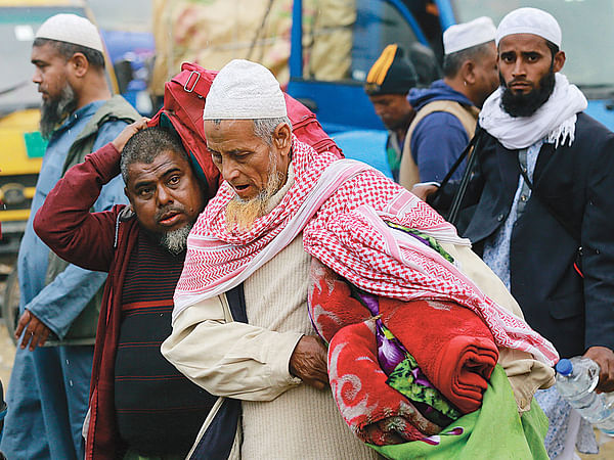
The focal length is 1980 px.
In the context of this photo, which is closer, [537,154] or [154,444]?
[154,444]

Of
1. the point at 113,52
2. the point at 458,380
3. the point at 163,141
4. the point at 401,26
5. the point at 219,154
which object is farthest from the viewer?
the point at 113,52

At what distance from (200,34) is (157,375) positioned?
18480 mm

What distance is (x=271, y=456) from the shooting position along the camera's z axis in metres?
5.38

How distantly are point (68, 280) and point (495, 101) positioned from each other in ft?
6.36

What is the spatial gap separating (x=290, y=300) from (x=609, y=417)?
2838 millimetres

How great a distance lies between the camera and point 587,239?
279 inches

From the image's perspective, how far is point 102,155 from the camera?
23.4ft

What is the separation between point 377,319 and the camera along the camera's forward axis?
5.04 meters

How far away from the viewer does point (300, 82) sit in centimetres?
1897

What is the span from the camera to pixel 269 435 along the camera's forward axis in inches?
213

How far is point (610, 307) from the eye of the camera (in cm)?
696

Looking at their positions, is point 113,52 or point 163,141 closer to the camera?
point 163,141

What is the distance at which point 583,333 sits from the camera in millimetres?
7337

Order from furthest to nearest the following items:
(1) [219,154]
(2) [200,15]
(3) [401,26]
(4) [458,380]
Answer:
1. (2) [200,15]
2. (3) [401,26]
3. (1) [219,154]
4. (4) [458,380]

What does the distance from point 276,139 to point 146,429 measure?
1288 mm

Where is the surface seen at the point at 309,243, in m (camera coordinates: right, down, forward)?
(0.01, 0.04, 5.27)

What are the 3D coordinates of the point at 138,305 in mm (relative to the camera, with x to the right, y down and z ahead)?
(-556, 248, 6557)

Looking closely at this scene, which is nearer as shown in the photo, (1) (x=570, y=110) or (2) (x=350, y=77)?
(1) (x=570, y=110)

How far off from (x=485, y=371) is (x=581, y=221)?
2.49 meters

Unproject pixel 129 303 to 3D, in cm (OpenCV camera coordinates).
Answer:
(-59, 24, 659)

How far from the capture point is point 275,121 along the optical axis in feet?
18.0

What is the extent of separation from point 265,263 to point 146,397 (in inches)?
39.8
